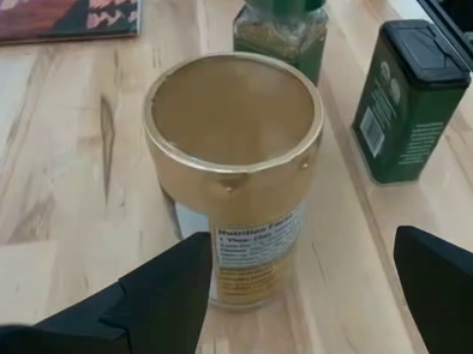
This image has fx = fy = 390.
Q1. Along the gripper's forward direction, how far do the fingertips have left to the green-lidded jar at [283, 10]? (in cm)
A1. Approx. 11.2 cm

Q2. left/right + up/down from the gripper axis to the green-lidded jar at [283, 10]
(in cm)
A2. Left 0.3 cm, then up 6.9 cm

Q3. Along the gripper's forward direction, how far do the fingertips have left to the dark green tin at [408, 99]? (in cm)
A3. Approx. 10.7 cm

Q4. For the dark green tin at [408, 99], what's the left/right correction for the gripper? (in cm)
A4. Right 6.2 cm

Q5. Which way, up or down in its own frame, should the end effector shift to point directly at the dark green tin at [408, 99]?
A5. Up

